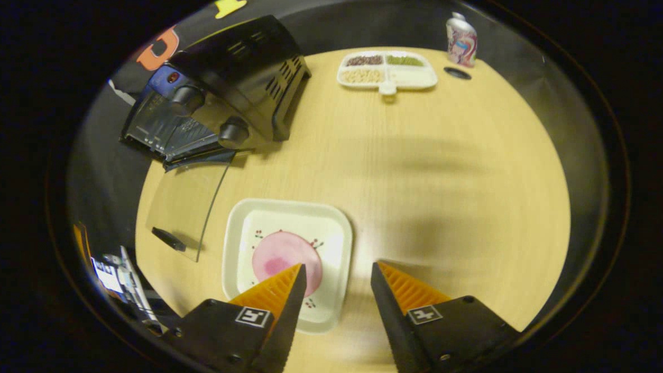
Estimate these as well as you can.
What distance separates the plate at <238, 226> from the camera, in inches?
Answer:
7.6 in
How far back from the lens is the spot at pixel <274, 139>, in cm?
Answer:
23.2 cm
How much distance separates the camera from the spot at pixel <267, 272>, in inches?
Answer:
6.3 in
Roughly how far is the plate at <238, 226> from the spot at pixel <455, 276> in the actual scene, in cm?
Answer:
24.4 cm
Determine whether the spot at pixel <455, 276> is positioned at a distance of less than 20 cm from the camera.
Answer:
yes
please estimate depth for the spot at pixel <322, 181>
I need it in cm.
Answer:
19.2 cm
